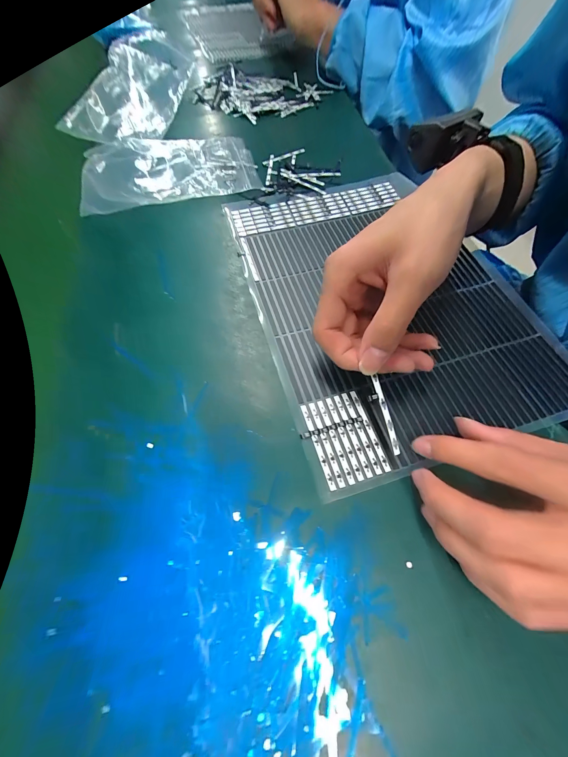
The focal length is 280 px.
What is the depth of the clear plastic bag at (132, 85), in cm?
37.6
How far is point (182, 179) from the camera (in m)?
0.310
